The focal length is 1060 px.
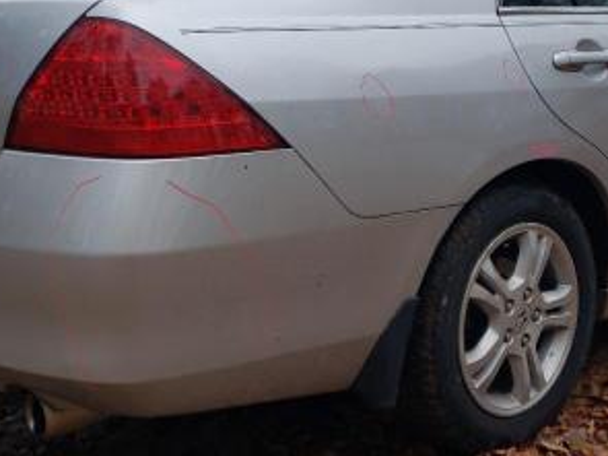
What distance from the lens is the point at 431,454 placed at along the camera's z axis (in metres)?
2.68

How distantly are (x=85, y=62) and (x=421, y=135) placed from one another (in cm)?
71

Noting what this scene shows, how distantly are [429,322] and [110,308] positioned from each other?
76cm

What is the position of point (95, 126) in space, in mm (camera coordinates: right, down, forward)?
(-381, -187, 1980)

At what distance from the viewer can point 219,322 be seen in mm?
2069

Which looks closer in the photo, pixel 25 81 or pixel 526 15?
pixel 25 81

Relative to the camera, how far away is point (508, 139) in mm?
2428

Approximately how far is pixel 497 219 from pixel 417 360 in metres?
0.38

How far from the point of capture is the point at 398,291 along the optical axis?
7.56 feet

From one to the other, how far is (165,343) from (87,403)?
22 cm

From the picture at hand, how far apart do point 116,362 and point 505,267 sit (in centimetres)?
106

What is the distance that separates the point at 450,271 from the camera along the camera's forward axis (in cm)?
239

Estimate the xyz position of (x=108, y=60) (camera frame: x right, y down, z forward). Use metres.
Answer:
(-0.36, -0.31, 2.00)

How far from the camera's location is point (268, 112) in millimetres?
2043

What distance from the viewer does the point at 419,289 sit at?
7.77 feet

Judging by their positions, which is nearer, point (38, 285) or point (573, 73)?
point (38, 285)

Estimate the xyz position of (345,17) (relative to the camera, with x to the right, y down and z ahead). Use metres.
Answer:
(0.09, -0.45, 2.23)

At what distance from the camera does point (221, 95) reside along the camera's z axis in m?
2.01

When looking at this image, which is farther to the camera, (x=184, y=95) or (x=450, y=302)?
(x=450, y=302)

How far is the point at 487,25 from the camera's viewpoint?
2.47m

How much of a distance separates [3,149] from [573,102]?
53.7 inches
